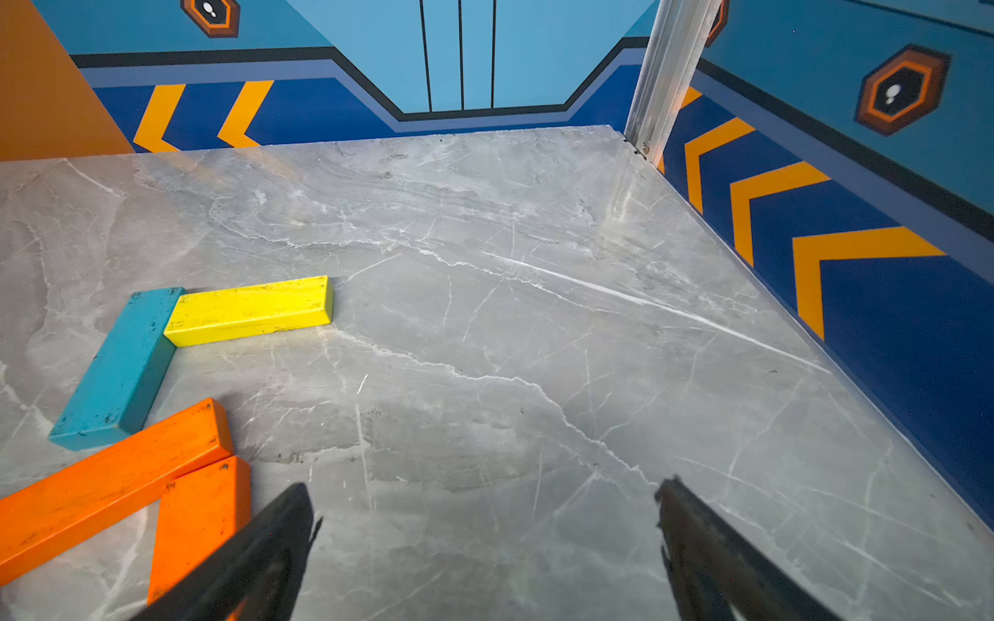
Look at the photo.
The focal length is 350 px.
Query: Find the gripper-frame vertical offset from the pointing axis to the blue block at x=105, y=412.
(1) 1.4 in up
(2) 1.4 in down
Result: (2) 1.4 in down
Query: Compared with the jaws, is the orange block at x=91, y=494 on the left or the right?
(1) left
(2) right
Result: (1) left
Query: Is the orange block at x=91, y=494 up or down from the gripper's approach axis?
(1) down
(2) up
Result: (1) down
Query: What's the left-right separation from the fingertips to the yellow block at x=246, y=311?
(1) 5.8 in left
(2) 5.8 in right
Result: (1) 5.8 in left
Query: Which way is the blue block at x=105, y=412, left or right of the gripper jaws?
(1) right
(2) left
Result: (2) left
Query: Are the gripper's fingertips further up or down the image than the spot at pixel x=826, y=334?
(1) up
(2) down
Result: (2) down
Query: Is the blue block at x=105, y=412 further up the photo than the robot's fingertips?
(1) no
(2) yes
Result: (2) yes
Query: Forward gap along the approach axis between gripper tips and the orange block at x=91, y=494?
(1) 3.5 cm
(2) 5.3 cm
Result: (1) 3.5 cm
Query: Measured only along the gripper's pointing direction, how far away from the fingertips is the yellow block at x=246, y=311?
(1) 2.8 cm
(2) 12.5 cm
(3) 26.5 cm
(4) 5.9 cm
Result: (2) 12.5 cm
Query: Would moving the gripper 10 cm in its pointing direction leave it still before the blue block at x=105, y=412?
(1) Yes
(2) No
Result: (2) No
